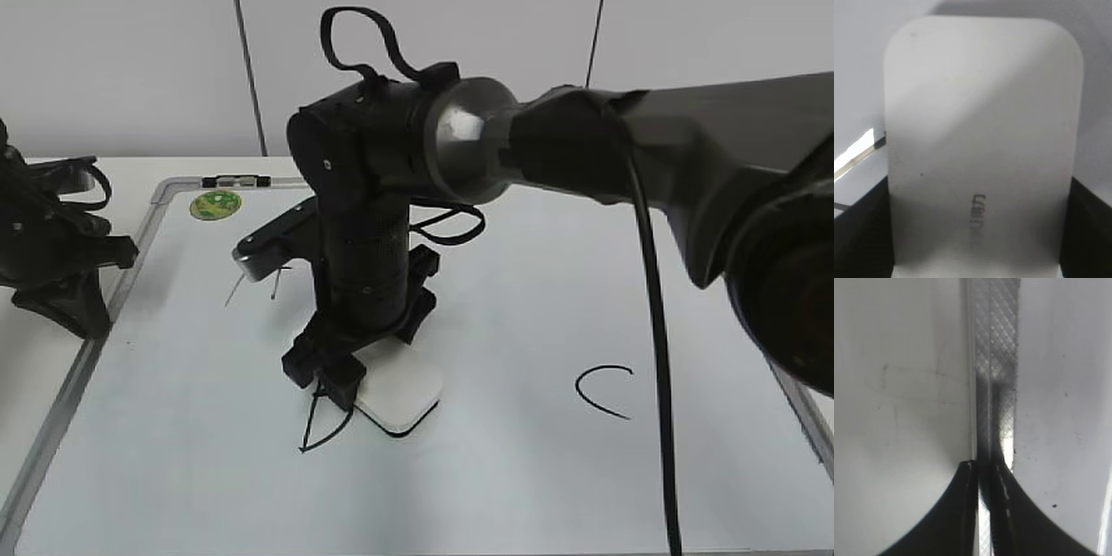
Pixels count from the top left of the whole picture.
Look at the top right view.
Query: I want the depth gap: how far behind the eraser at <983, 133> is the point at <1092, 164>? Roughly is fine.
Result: about 65 mm
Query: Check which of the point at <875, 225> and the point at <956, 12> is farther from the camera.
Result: the point at <956, 12>
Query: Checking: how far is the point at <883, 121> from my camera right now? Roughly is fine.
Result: about 147 mm
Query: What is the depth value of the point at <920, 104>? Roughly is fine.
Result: about 86 mm
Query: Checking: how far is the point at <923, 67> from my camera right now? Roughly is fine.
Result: about 83 mm
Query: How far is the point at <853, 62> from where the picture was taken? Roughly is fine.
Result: about 137 mm
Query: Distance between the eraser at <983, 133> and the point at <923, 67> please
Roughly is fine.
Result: about 26 mm
